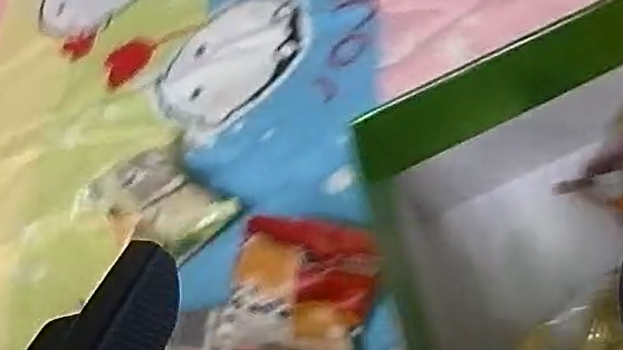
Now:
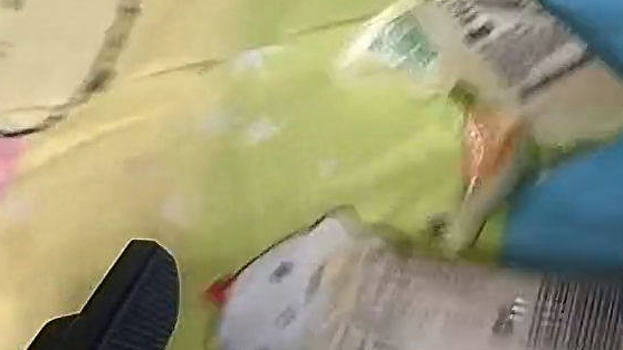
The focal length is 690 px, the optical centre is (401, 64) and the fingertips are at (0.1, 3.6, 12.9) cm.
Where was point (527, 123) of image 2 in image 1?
[146, 223]
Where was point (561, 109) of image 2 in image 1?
[167, 213]
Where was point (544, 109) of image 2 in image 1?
[156, 213]
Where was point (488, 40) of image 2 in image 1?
[133, 183]
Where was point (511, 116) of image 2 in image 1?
[135, 218]
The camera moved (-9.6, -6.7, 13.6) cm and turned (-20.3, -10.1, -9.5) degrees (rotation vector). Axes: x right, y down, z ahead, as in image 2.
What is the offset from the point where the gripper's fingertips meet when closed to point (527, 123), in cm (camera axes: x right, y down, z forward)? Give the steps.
Match in image 1: (146, 223)
Lens distortion: too large to triangulate
Depth ≈ 17.4 cm
Right of the camera = (x - centre x) * depth / focal length = (527 - 401) * 17.4 / 690 = 3.2 cm
Down from the camera = (y - centre y) * depth / focal length = (123 - 64) * 17.4 / 690 = 1.5 cm
From the fingertips = (right, down, depth) - fingertips = (3.2, 1.5, 17.4) - (0.1, 3.6, 12.9) = (3.1, -2.1, 4.5) cm
Is that point where the fingertips would close? no
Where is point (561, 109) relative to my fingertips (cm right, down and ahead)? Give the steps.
Match in image 1: (167, 213)
Lens distortion: too large to triangulate
Depth ≈ 17.6 cm
Right of the camera = (x - centre x) * depth / focal length = (561 - 401) * 17.6 / 690 = 4.1 cm
Down from the camera = (y - centre y) * depth / focal length = (109 - 64) * 17.6 / 690 = 1.1 cm
From the fingertips = (right, down, depth) - fingertips = (4.1, 1.1, 17.6) - (0.1, 3.6, 12.9) = (4.0, -2.5, 4.7) cm
Is that point where the fingertips would close? no
